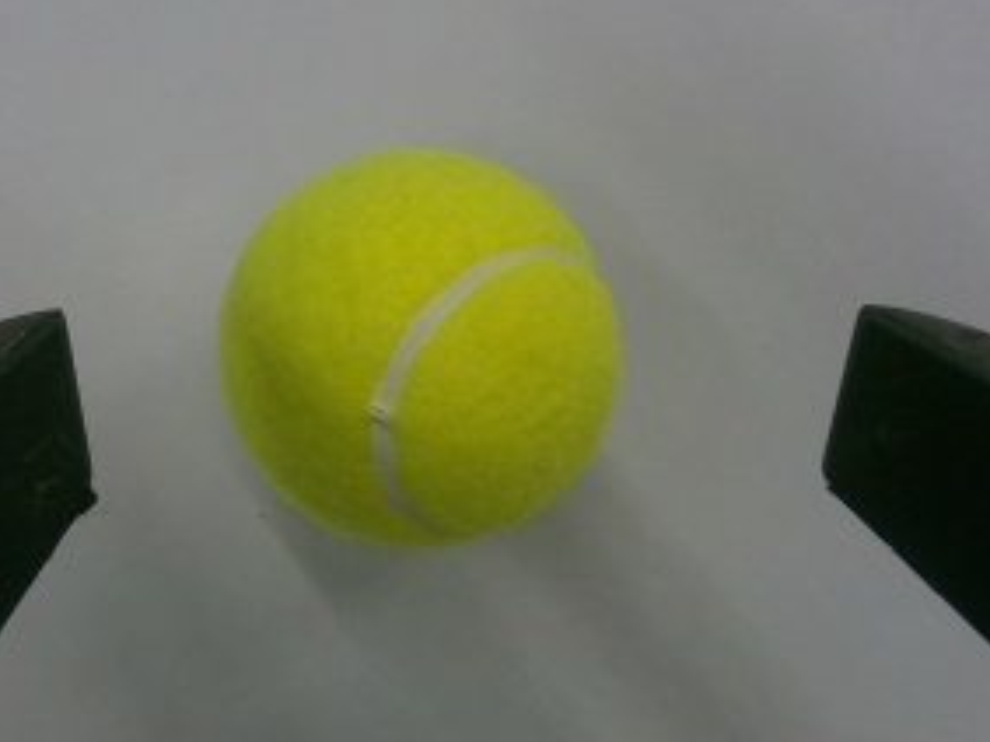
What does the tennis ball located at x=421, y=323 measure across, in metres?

I'd estimate 0.060 m.

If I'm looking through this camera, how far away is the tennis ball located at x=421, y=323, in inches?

It's roughly 3.9 in from the lens.

